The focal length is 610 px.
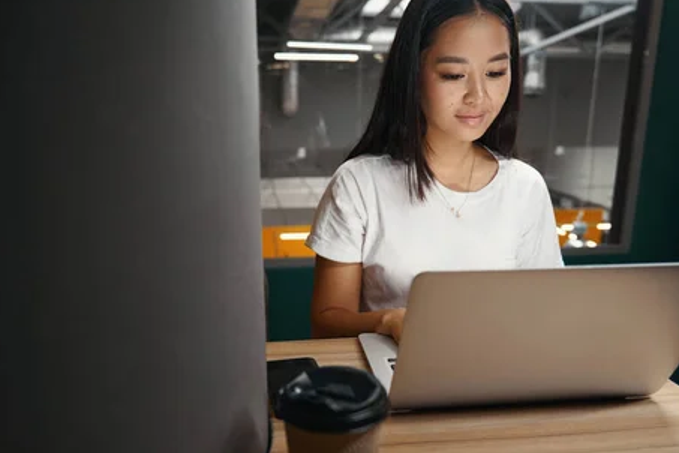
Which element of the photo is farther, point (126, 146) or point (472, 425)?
point (472, 425)

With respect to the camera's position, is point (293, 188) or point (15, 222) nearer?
point (15, 222)

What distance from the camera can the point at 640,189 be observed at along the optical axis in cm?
329

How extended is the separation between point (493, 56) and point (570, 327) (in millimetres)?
816

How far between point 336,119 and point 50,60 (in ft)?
14.7

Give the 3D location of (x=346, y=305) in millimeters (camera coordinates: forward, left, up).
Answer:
(1630, -20, -211)

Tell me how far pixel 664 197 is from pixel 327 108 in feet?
8.44

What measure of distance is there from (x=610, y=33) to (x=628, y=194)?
3.58 feet

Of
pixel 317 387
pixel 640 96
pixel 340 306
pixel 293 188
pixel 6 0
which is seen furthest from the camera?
pixel 293 188

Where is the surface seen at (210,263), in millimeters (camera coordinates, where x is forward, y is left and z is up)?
(615, 129, -37)

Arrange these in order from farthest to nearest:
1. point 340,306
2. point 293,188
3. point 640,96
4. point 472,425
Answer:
point 293,188 > point 640,96 > point 340,306 > point 472,425

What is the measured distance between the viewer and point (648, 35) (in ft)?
10.5

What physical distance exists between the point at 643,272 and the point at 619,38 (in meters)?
3.11

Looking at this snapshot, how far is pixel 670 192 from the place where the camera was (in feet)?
10.9

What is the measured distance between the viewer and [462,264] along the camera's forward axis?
168cm

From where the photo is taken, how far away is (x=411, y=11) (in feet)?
4.90

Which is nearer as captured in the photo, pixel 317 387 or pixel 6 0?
pixel 6 0

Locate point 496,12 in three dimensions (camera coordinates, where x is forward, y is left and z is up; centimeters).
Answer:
(149, -38, 51)

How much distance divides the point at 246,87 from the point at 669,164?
3221 millimetres

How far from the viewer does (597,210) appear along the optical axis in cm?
548

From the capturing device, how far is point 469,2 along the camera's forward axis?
1.47 meters

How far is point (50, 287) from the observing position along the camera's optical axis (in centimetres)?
50

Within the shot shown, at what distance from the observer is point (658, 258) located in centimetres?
334
